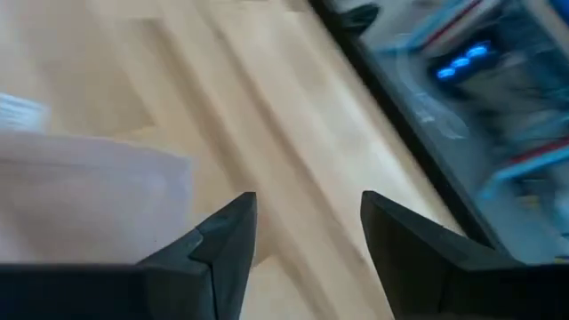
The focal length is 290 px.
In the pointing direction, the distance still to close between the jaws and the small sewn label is 43 millimetres.
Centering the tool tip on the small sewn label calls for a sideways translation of 138 millimetres left.
